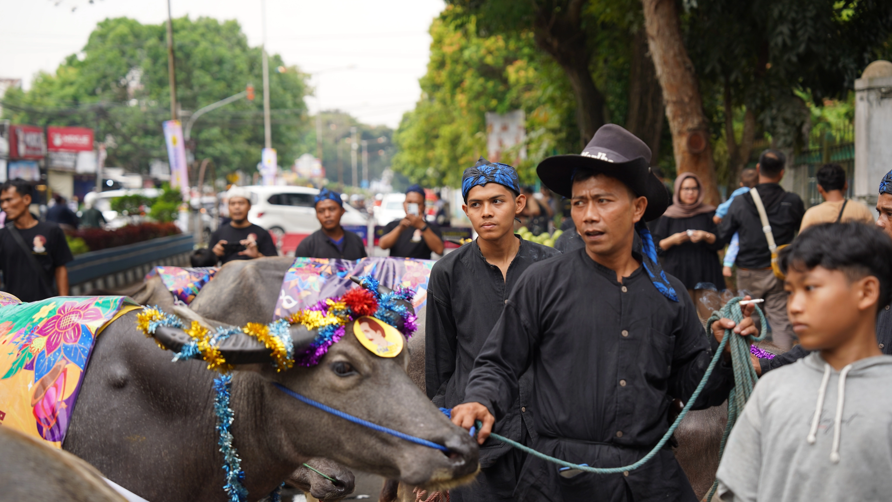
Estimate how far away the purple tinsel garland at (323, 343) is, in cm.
245.9
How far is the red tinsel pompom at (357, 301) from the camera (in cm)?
253.1
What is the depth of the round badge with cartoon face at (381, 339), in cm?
251.8
